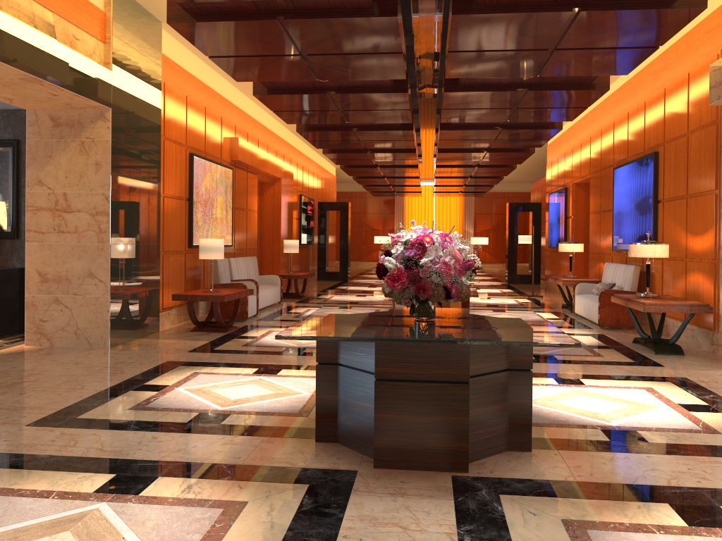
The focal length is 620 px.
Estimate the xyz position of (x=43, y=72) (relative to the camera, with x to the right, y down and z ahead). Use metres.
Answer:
(-2.97, -1.62, 5.84)

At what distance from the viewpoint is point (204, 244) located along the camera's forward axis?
8.43m

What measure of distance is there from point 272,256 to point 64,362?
873cm

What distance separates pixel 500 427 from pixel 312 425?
50.5 inches

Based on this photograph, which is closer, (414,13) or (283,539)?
(283,539)

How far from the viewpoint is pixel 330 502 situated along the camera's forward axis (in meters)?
2.99

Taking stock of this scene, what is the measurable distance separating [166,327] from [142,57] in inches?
144

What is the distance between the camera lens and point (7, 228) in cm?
835

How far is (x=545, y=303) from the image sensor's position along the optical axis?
12.9 metres

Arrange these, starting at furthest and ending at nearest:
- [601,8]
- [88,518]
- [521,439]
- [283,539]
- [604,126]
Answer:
[604,126], [601,8], [521,439], [88,518], [283,539]

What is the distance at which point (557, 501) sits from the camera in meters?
3.03

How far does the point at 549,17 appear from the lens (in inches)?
220

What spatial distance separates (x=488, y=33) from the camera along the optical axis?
6.05 m

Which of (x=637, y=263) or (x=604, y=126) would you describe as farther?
(x=604, y=126)

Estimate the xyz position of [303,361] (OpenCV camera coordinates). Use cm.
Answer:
(-60, 121, 647)

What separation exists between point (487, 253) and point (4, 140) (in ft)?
81.6

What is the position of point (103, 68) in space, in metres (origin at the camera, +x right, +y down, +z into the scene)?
(-2.85, -1.96, 6.93)

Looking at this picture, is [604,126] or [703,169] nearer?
[703,169]

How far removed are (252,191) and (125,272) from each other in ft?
18.8

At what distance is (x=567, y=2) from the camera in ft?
17.9

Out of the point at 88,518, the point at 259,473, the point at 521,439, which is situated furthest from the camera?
the point at 521,439

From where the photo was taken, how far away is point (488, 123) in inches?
438

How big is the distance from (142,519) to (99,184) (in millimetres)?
5153
